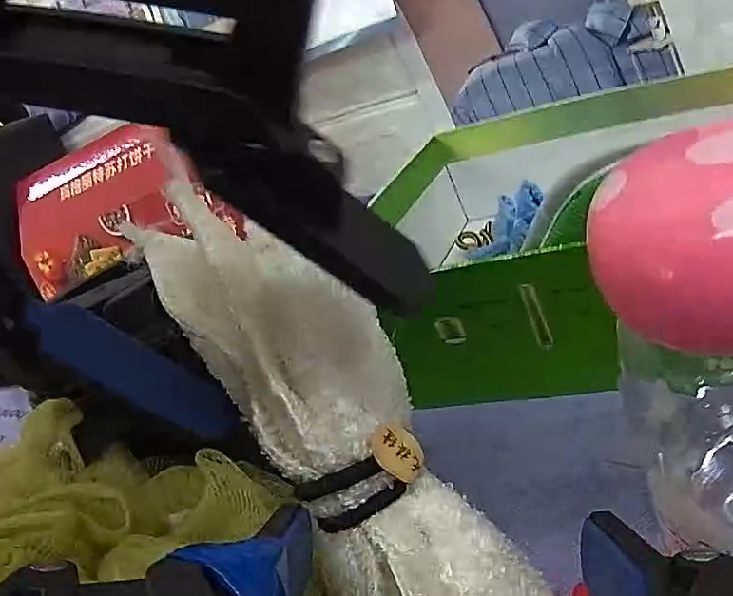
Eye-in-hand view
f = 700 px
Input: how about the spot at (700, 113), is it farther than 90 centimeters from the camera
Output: No
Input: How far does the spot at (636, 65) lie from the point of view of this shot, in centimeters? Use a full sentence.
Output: By my estimate, the spot at (636, 65) is 43.6 centimeters from the camera.
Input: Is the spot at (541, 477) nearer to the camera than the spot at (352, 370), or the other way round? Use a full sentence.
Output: Of the spot at (352, 370) and the spot at (541, 477), the shallower in depth is the spot at (352, 370).
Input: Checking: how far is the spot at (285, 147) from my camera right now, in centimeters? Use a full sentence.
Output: The depth of the spot at (285, 147) is 11.6 centimeters.
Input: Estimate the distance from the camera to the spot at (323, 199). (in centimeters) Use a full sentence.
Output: The picture puts the spot at (323, 199) at a depth of 12.3 centimeters.
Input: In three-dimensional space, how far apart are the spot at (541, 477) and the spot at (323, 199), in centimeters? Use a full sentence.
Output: distance from the spot at (541, 477) to the spot at (323, 199) is roughly 16.9 centimeters
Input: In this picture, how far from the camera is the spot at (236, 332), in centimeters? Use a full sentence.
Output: The camera depth at the spot at (236, 332) is 17.7 centimeters.
